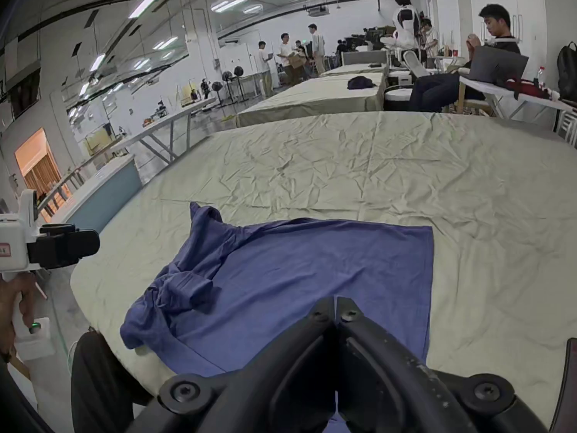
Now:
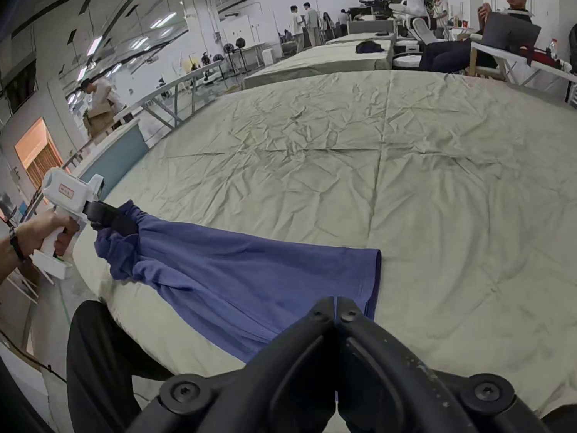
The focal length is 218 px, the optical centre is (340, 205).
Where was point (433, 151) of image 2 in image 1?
[410, 211]
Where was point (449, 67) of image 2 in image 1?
[438, 103]
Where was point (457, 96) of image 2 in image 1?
[442, 141]
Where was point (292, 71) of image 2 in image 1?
[285, 108]
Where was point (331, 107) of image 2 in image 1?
[316, 158]
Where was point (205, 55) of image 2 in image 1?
[204, 81]
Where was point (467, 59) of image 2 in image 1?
[455, 92]
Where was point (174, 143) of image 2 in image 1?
[168, 182]
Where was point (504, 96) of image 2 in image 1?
[489, 135]
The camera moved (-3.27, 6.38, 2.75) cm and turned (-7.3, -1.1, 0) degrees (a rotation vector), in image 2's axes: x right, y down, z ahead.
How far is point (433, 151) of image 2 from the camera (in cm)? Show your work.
Match in image 1: (410, 211)
Lens distortion: too large to triangulate
Depth by eye ≈ 40.0 cm
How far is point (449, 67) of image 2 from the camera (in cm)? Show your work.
Match in image 1: (438, 103)
Lens distortion: too large to triangulate
Depth by eye ≈ 117.5 cm
